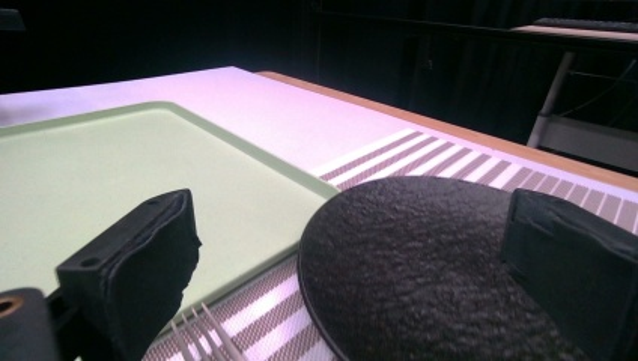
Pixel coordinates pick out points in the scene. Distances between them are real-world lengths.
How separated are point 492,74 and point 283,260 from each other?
2.036m

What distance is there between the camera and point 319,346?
0.170 metres

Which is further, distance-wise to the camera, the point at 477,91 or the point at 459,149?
the point at 477,91

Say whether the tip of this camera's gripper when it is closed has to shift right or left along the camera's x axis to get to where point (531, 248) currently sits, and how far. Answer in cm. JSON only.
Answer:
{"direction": "right", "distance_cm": 4.4}

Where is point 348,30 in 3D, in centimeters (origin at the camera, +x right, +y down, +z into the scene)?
(15.3, -76.6, 167.1)

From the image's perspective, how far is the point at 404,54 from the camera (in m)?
1.788

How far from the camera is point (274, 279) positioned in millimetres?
211

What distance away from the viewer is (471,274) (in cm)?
20.6

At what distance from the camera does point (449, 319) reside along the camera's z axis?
0.579 ft

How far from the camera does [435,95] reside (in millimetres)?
2082

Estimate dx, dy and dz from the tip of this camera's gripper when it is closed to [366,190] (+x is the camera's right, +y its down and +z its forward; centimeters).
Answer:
(3.0, 0.2, 15.4)

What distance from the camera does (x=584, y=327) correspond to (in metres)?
0.066

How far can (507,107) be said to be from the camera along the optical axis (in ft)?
6.118

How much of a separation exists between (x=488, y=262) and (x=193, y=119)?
0.377m

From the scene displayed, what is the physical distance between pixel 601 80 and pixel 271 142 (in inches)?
72.85

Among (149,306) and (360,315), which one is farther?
(360,315)

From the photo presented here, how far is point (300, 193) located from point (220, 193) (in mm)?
71

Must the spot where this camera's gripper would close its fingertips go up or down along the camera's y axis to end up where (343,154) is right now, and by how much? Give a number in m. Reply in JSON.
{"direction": "up", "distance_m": 0.036}

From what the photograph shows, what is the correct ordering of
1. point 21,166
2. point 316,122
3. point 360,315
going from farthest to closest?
point 316,122
point 21,166
point 360,315

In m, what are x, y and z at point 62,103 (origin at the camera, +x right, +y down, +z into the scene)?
(-0.395, -0.119, 0.500)

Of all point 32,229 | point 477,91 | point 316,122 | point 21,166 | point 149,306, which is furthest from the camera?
point 477,91

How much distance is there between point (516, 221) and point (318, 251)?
135 mm

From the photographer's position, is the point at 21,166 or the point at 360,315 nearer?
the point at 360,315

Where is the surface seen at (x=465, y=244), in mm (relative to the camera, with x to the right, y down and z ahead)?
(104, 45, 230)

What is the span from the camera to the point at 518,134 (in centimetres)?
186.0

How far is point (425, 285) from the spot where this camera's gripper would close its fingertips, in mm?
117

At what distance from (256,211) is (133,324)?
0.206 m
